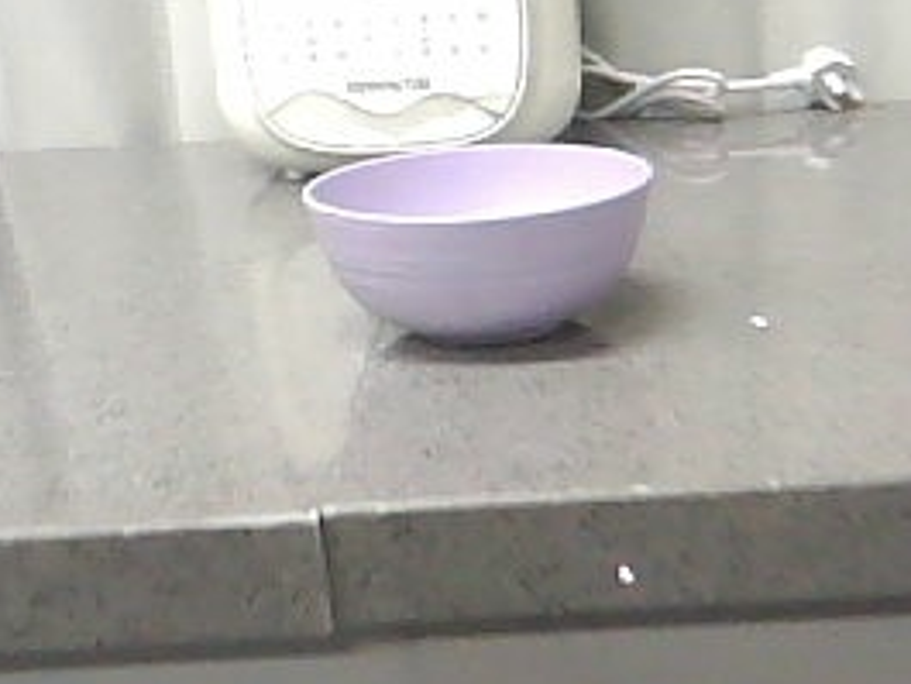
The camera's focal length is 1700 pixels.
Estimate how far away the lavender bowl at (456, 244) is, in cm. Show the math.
Real size ≈ 11.6 cm
Opposite edges: (321, 244), (634, 244)
Size in pixels = 634 - 321 = 313 px
Distance from the camera = focal length · real size / size in pixels = 1700 · 11.6 / 313 = 63.0 cm
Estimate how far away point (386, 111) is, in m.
0.910
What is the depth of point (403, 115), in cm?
91.1
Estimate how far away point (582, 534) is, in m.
0.514
